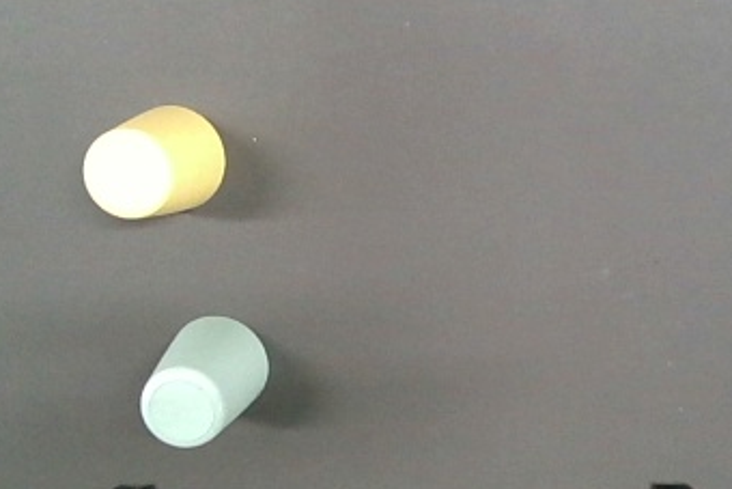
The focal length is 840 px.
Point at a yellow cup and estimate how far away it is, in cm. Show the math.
Pixel: (158, 164)
Edge pixels: (138, 116), (170, 212)
Apparent span = √((170 - 138)² + (212 - 116)²) = 101 px
True span ≈ 6.7 cm
Depth = focal length · true span / apparent span = 840 · 6.7 / 101 = 55.7 cm
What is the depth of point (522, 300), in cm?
61.7
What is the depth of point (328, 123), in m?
0.595
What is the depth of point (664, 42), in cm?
57.9
